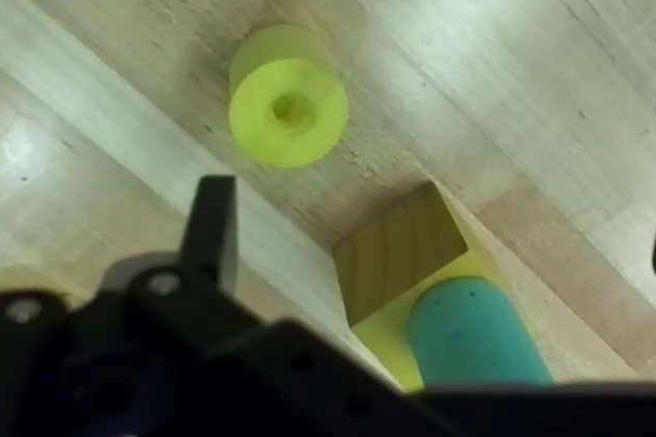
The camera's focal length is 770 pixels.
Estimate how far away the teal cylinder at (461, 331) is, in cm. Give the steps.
Actual size ≈ 3.7 cm
Endpoints: (408, 332), (526, 330)
Apparent size = sqrt((526 - 408)^2 + (332 - 330)^2) = 118 px
Distance from the camera = focal length * actual size / apparent size = 770 * 3.7 / 118 = 24.1 cm
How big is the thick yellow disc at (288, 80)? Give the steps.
Actual size ≈ 4.9 cm
Endpoints: (288, 25), (288, 167)
Apparent size = 167 - 25 = 142 px
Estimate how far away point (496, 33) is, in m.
0.278
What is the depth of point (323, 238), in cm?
30.6
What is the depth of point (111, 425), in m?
0.113
